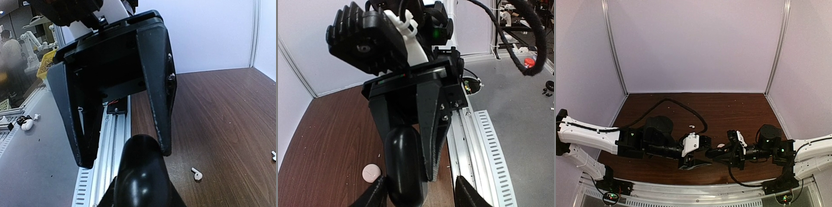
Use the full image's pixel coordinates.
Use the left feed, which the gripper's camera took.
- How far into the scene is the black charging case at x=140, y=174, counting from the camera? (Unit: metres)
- 0.063 m
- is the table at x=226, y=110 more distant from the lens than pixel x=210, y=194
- yes
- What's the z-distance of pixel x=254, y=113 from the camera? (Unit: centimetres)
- 40.7 cm
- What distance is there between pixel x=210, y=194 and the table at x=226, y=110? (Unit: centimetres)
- 28.6 cm
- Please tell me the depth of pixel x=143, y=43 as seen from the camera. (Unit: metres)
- 0.088 m
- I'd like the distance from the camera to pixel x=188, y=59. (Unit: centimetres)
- 71.4 cm
